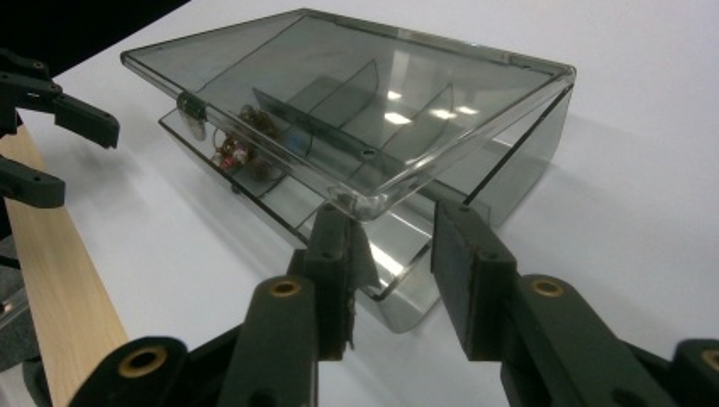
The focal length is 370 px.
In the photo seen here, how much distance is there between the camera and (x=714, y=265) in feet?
0.454

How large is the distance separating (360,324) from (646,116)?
17.9 cm

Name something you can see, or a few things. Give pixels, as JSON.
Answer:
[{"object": "compartment box", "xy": [356, 170]}]

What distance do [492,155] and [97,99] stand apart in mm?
387

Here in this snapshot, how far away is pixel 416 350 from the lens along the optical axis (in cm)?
14.7

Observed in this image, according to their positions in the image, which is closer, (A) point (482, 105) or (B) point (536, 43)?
(A) point (482, 105)

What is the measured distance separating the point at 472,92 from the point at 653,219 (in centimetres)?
9.4

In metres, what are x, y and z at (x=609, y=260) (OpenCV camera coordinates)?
(0.102, 0.023, 0.149)

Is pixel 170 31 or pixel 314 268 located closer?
pixel 314 268

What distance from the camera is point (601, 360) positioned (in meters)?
0.052

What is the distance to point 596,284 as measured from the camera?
145 millimetres

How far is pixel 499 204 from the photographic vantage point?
6.10 inches

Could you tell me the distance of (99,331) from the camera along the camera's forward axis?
0.651 ft

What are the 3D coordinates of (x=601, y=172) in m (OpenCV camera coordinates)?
(0.116, -0.015, 0.175)

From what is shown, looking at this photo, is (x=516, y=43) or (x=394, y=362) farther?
(x=516, y=43)

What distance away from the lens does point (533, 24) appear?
260 mm

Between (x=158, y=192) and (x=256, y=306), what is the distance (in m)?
0.225

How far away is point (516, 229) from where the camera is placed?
0.550 ft
